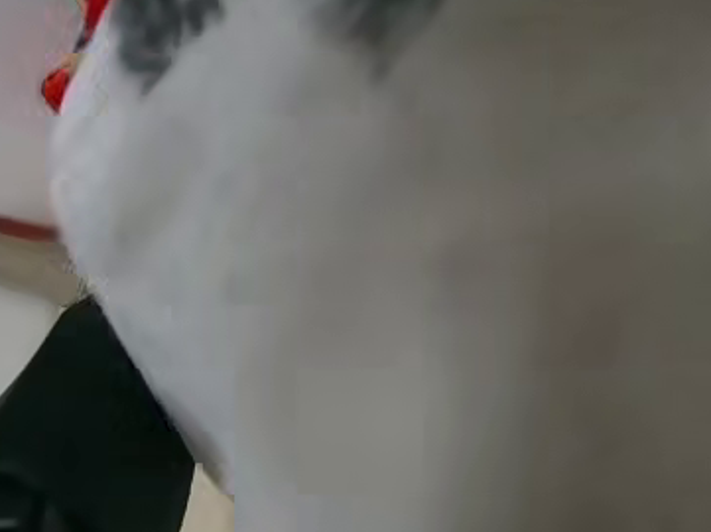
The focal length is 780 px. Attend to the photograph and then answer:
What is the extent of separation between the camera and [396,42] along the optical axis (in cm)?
6.6

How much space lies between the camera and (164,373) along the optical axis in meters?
0.067

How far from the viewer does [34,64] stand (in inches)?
24.25

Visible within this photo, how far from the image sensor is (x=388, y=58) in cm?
6.6

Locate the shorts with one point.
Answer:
[581, 233]
